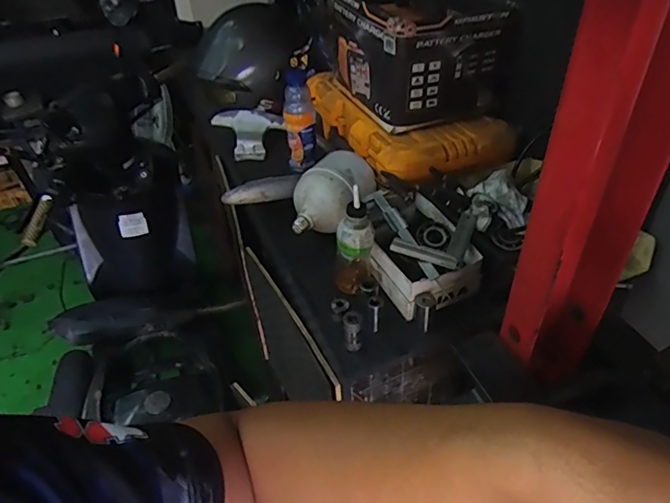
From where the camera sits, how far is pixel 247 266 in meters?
1.016

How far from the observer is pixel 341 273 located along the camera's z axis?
0.787 meters

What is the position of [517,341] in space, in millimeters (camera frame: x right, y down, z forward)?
(198, 97, 520)

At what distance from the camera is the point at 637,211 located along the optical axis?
16.67 inches

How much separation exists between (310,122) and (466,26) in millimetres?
353

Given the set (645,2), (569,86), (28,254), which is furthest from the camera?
(28,254)

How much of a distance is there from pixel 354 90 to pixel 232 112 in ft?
1.065

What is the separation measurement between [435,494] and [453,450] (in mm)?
28

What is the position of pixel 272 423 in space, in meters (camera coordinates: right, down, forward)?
(-0.040, 0.111, 0.324)

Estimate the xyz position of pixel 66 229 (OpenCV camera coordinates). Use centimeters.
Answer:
(-101.5, -8.3, 197.0)

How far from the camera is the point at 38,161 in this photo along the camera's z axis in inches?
47.11

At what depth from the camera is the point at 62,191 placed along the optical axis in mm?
1212

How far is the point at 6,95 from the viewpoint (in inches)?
93.74

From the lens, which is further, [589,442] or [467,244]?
[467,244]

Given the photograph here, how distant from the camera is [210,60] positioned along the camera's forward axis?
3.998 feet

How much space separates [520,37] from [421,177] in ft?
1.122

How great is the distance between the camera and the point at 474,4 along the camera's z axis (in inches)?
39.40

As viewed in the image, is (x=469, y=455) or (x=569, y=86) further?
(x=569, y=86)

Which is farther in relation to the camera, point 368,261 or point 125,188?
point 125,188

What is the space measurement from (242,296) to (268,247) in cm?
84.8

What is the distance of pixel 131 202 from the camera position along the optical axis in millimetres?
1545

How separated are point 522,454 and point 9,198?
275.9 centimetres

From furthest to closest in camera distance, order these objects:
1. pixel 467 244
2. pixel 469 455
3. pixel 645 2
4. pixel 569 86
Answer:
pixel 467 244 → pixel 569 86 → pixel 645 2 → pixel 469 455
